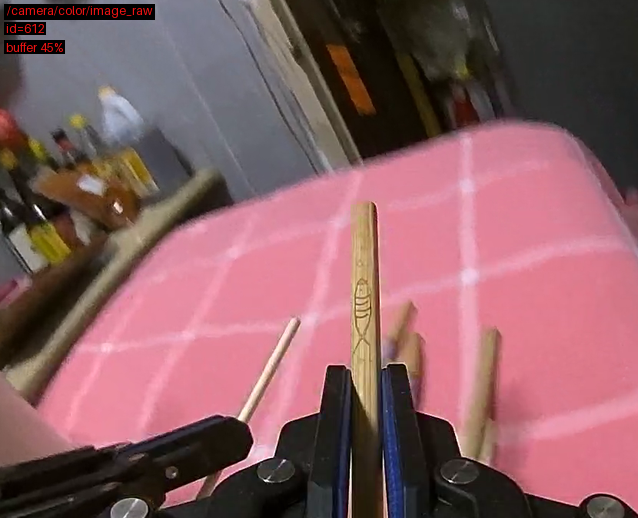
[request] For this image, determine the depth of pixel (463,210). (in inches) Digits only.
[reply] 12.4
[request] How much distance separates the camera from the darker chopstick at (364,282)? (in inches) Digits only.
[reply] 5.3
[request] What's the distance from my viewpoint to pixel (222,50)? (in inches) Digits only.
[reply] 30.3
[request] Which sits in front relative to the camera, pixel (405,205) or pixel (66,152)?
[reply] pixel (405,205)
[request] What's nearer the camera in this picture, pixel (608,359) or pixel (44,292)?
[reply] pixel (608,359)
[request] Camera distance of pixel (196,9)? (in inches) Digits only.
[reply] 28.9
